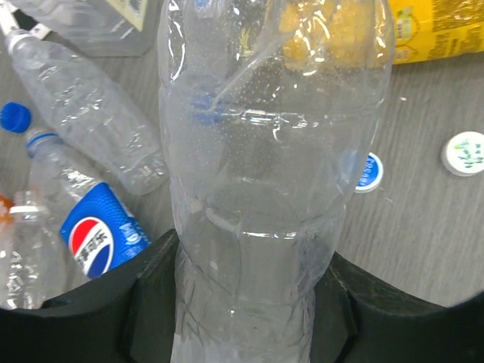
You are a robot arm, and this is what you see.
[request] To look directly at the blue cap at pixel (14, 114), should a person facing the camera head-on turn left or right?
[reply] Right
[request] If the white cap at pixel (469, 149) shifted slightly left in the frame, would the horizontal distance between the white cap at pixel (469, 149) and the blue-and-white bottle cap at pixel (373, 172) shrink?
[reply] Yes
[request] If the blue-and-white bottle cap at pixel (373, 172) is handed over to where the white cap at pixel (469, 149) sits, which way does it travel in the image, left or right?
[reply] Right
